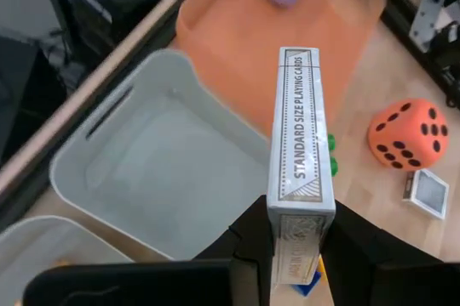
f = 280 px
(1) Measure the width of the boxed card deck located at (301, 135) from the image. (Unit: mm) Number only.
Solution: 18
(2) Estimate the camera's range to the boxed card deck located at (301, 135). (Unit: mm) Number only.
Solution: 90
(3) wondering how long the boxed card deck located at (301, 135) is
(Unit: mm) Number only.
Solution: 102
